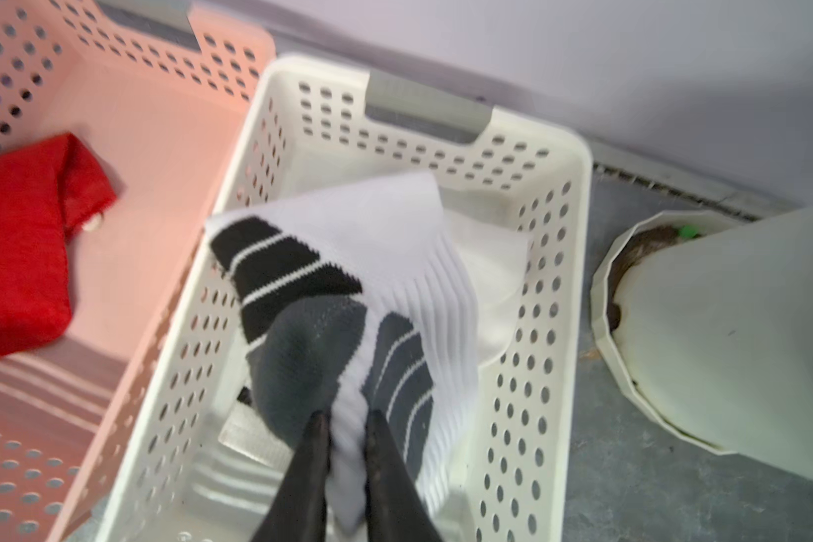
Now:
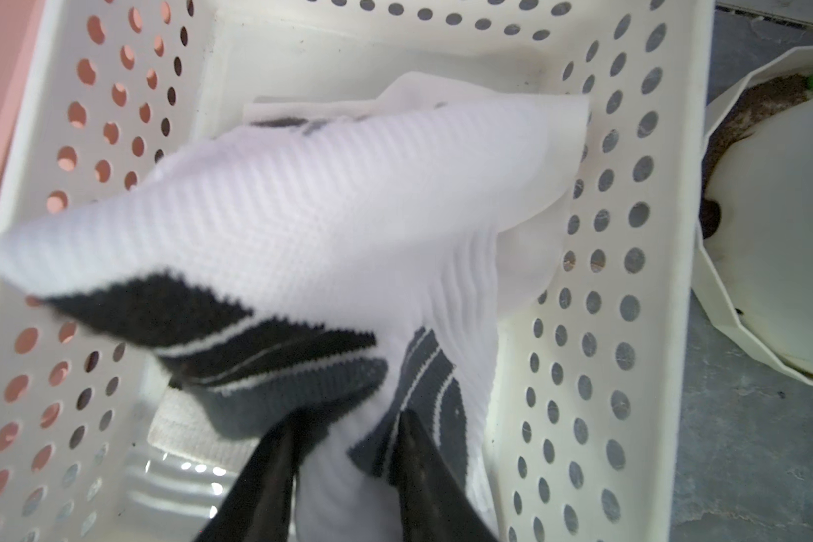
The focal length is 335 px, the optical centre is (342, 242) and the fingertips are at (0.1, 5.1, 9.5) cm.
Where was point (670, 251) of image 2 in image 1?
[566, 333]
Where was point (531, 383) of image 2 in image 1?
[494, 419]
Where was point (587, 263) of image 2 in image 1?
[528, 337]
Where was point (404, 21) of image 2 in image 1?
[419, 167]
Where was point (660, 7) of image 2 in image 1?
[565, 194]
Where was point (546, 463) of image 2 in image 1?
[502, 474]
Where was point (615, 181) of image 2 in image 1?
[543, 288]
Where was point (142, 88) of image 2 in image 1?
[263, 176]
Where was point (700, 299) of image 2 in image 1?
[612, 372]
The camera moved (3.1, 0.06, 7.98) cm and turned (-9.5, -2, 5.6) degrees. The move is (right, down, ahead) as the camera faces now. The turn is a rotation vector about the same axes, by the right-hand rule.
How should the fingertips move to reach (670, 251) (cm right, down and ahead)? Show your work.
In image 1: (566, 333)
Lens distortion: small
With the camera's turn undone = (566, 333) rotated by (9.5, 2, -5.6) degrees = (582, 254)
Parallax in x = 582 − 670 = -88 px
Pixels from centre = 582 − 342 = 240 px
Depth = (focal length × move right − pixels from centre × move ahead) ÷ parallax = (335 × 3.1 − 240 × 7.98) ÷ (-88) = (1038.5 − 1915.2) ÷ (-88) = -876.7 ÷ (-88) = 10.0 cm
Right of the camera = (x − centre x) × depth ÷ focal length = (670 − 342) × 10.0 ÷ 335 = 9.8 cm
Down from the camera = (y − centre y) × depth ÷ focal length = (251 − 242) × 10.0 ÷ 335 = 0.3 cm
From the fingertips = (right, down, depth) − fingertips = (9.8, 0.3, 10.0) − (0.1, 5.1, 9.5) = (9.7, -4.8, 0.5) cm
Between the fingers? no
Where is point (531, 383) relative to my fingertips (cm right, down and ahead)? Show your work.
In image 1: (494, 419)
Lens distortion: small, but non-square pixels can throw off triangulation
Depth ≈ 15.7 cm
Right of the camera ≈ 8.9 cm
Down from the camera ≈ 6.2 cm
From the fingertips = (right, down, depth) − fingertips = (8.9, 6.2, 15.7) − (0.1, 5.1, 9.5) = (8.8, 1.1, 6.2) cm
Between the fingers? no
